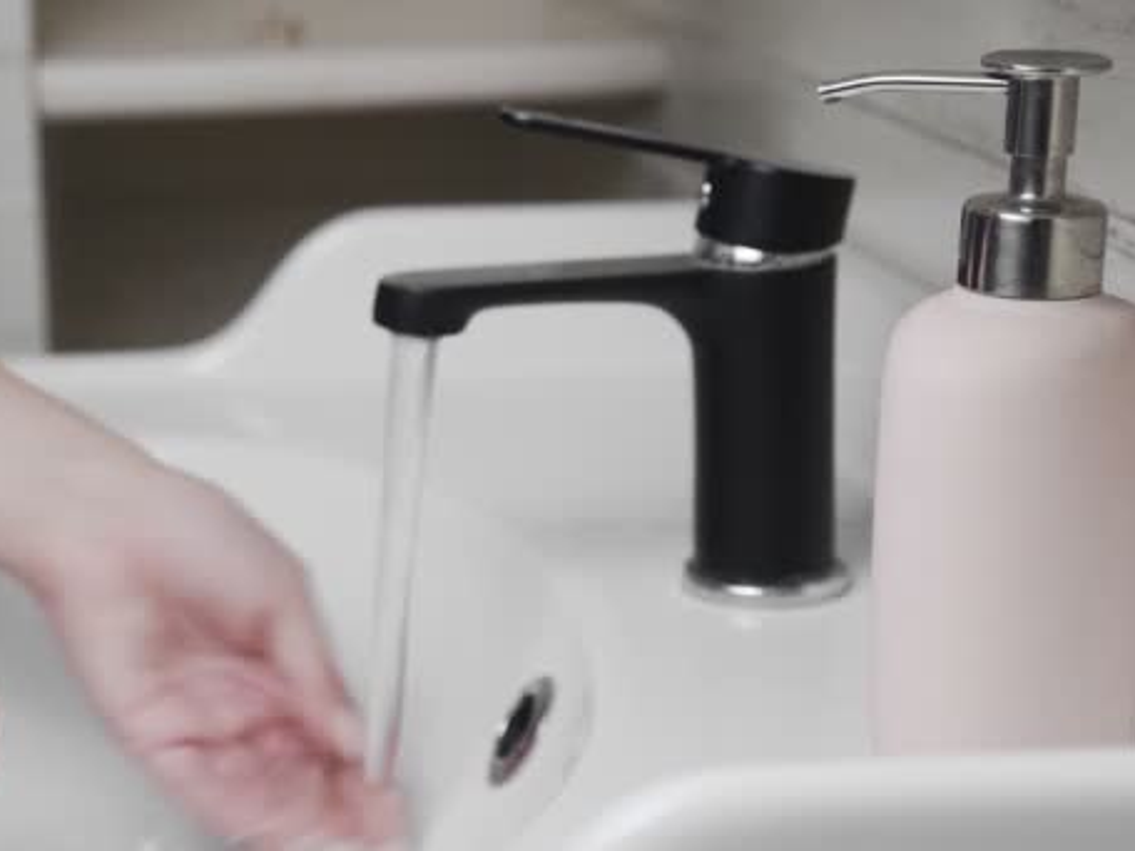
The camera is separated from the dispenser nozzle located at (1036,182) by 0.791 m.
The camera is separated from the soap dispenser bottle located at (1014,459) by 0.786 m.
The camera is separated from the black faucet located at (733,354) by 0.929 m.
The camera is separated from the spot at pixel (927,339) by 0.802 m.
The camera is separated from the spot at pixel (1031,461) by 0.785 m.
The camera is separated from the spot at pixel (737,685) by 0.887 m.
